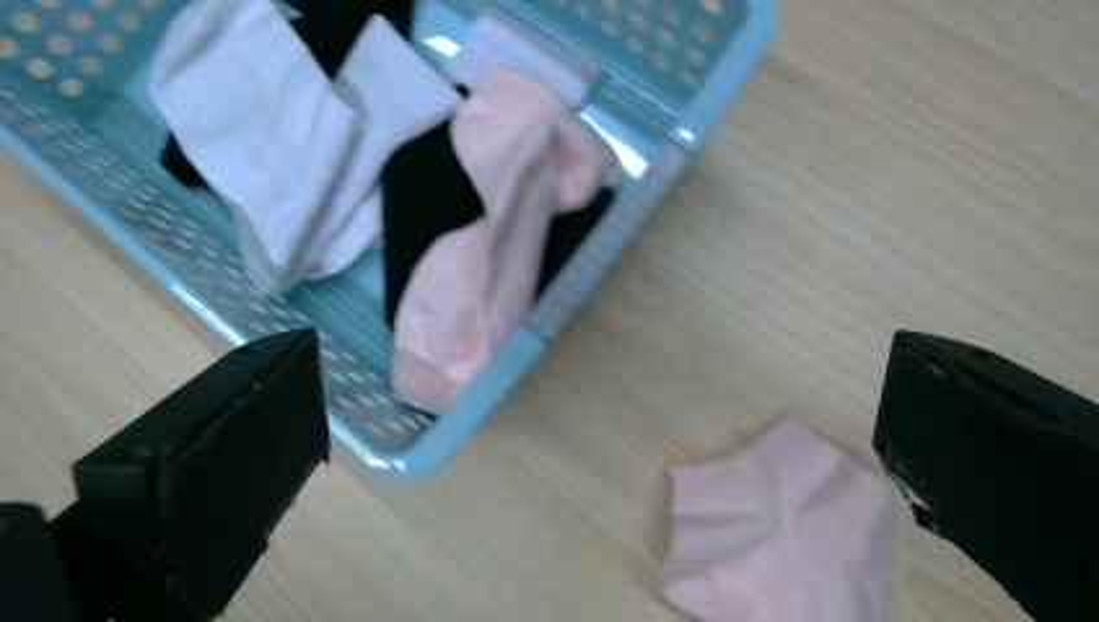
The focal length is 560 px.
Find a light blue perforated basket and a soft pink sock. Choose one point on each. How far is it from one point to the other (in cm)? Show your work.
Light blue perforated basket: at (677, 50), depth: about 24.2 cm
Soft pink sock: at (781, 558), depth: about 23.9 cm
Gap across the image: about 22.3 cm
Depth gap = 24.2 - 23.9 = 0.3 cm
Straight-line distance = sqrt(gap across the image^2 + depth gap^2) = sqrt(22.3^2 + 0.3^2) = 22.3 cm
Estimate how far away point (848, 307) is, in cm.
25.3
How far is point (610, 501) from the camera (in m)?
0.249
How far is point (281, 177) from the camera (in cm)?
26.0
